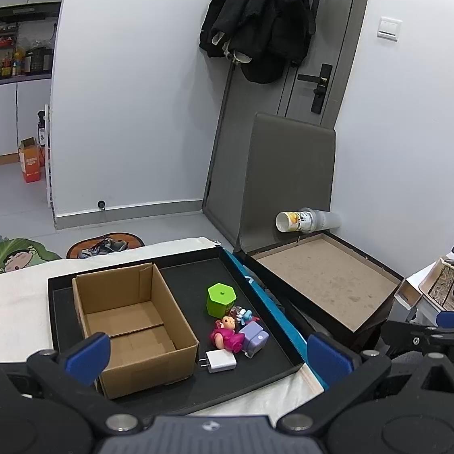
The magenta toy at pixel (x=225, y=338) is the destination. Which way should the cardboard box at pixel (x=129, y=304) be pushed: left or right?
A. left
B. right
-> B
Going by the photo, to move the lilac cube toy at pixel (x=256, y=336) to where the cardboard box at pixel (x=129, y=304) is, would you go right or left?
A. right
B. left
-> B
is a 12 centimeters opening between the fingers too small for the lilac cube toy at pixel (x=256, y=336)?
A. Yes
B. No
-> B
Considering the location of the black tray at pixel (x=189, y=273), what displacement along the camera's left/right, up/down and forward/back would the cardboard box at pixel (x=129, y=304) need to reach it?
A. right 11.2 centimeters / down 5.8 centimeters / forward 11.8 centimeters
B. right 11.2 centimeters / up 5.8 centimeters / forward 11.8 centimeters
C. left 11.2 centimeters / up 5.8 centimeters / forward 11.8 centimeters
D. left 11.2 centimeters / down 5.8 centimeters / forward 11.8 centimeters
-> B
